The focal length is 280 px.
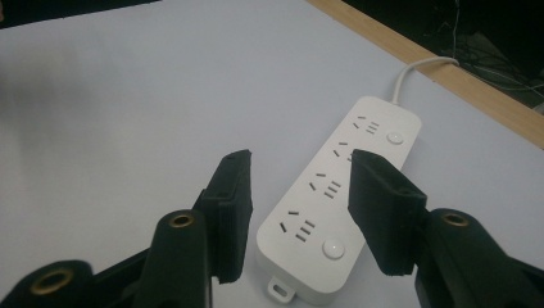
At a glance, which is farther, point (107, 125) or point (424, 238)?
point (107, 125)

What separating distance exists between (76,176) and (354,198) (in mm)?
258

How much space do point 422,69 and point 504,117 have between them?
0.387 feet

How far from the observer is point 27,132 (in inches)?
11.07

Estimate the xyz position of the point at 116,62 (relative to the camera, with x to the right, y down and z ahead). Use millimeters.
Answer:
(-205, -121, 366)

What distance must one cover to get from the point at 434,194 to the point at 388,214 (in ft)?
0.72

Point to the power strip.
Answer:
(343, 207)

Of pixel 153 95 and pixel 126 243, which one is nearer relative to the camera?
pixel 126 243

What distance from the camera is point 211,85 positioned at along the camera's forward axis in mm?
345

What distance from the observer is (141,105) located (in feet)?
1.04

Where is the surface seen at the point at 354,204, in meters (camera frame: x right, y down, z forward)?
(0.029, 0.017, 0.096)

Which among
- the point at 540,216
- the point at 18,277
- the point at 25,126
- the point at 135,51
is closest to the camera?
the point at 18,277

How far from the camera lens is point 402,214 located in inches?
2.84

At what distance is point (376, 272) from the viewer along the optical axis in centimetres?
21.1

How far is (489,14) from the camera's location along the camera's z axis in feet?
5.15

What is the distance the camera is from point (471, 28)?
1.67 meters

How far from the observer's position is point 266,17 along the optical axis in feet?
1.53

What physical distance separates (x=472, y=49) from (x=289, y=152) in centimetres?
196.0
